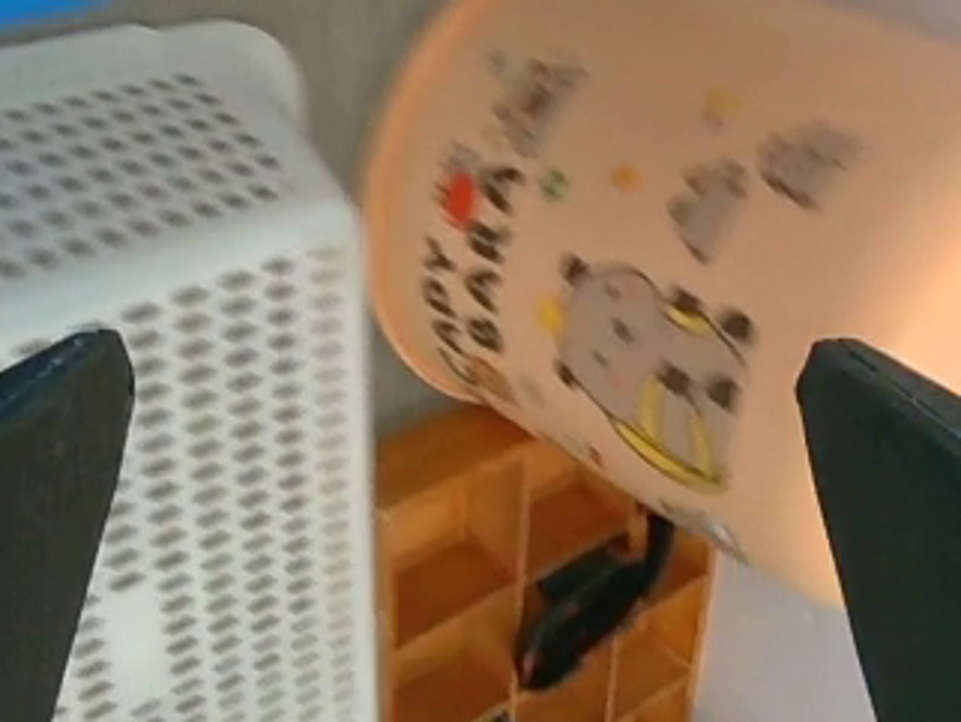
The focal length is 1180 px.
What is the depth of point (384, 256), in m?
0.49
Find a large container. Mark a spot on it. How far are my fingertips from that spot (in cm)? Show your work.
Where the fingertips would meet: pixel (460, 359), depth ≈ 14.9 cm
Large container: pixel (657, 172), depth ≈ 40.3 cm
Forward = object depth − fingertip depth = 40.3 − 14.9 = 25.4 cm
Right of the fingertips ≈ 6.4 cm
Down from the fingertips ≈ -3.3 cm
Distance = √(forward² + right² + down²) = √(25.4² + 6.4² + (-3.3)²) = 26.4 cm
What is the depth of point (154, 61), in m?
0.43
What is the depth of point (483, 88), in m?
0.46
